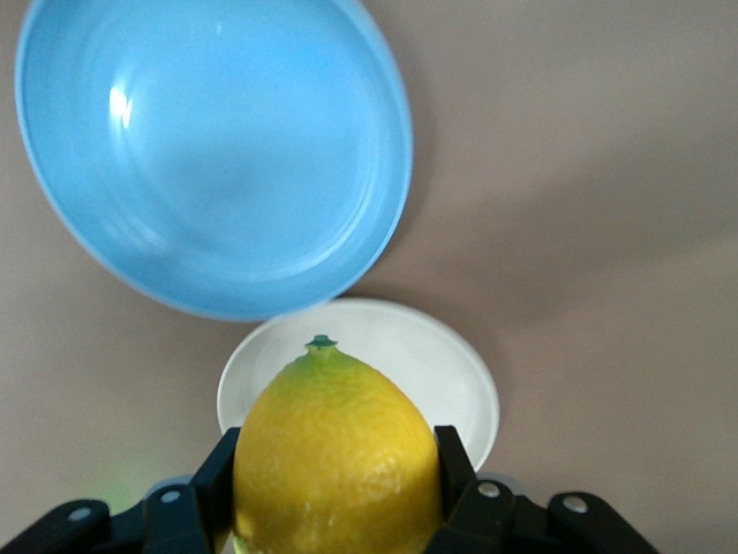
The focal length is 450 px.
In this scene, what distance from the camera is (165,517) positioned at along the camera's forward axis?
101mm

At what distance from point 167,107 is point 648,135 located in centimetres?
26.7

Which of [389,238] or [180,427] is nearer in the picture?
[389,238]

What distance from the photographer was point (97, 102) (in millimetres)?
245

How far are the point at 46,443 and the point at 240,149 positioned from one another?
13.65 inches

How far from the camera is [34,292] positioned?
317 millimetres

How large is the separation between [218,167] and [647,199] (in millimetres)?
254

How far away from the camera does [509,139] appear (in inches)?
9.80

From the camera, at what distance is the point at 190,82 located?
238 mm

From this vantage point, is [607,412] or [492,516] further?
[607,412]

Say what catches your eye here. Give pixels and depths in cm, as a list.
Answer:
- lemon [333, 456]: 11.5 cm

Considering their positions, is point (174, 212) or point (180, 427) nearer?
point (174, 212)

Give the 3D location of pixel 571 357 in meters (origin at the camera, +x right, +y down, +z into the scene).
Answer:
(0.145, 0.057, 0.323)

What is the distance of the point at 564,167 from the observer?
25.6 centimetres

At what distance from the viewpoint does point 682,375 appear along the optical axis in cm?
32.4

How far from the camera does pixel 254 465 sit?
12.0 centimetres

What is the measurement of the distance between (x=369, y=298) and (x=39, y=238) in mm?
224

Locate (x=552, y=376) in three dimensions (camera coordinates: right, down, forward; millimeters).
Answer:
(136, 74, 333)
